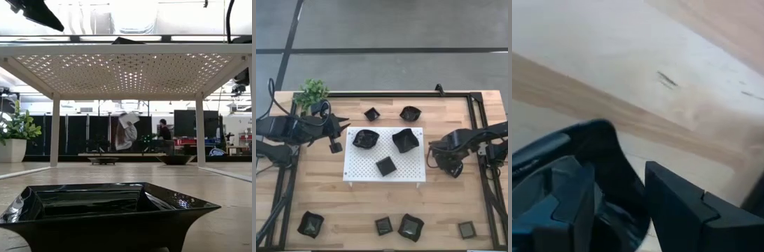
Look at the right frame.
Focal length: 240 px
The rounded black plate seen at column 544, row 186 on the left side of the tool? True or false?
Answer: true
